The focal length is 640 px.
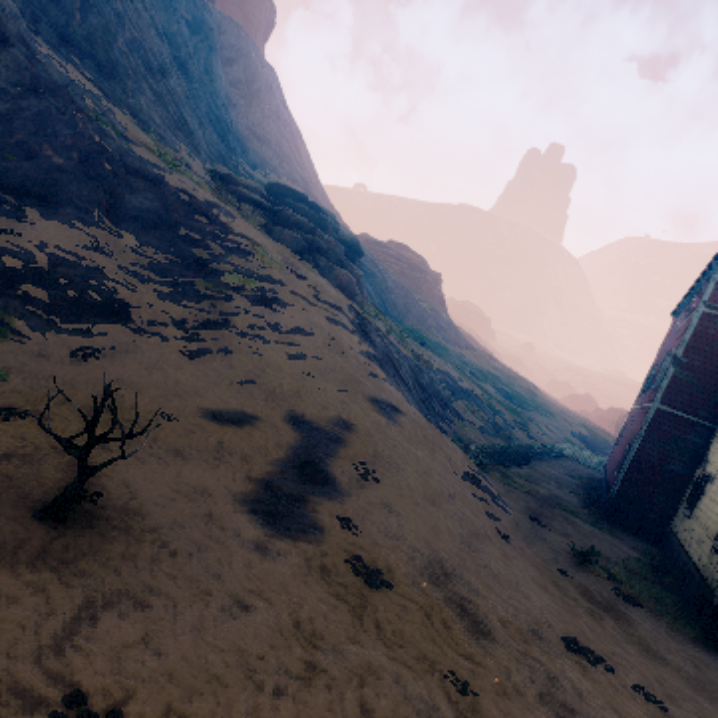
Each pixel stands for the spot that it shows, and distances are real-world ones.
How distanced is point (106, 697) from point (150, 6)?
160 feet

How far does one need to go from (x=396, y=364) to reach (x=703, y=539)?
13440 mm

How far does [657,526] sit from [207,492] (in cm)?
2102

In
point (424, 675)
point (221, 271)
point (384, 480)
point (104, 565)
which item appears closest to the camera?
point (104, 565)

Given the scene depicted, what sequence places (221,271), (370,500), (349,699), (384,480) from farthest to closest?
(221,271)
(384,480)
(370,500)
(349,699)

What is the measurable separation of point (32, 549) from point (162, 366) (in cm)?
888

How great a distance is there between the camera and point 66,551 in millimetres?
7075

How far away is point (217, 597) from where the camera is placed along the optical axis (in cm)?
751

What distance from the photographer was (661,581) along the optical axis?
1896 centimetres

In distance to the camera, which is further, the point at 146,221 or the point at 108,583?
the point at 146,221

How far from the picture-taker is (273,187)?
42701 mm

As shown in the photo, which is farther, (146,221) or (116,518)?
(146,221)

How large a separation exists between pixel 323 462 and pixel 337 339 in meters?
8.21

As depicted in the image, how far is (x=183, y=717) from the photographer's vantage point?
5.31m

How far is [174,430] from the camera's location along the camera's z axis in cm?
1256

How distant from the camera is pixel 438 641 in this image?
886cm

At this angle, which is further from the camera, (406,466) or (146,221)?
(146,221)

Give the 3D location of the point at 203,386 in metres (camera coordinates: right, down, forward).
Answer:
(-3.82, 0.70, 15.12)

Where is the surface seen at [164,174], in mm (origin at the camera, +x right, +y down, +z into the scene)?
(-7754, -7198, 24731)

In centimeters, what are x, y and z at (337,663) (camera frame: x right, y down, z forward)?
(-28, 355, 723)

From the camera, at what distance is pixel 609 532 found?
23729mm

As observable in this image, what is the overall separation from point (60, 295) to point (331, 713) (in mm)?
13471

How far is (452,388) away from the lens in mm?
41457
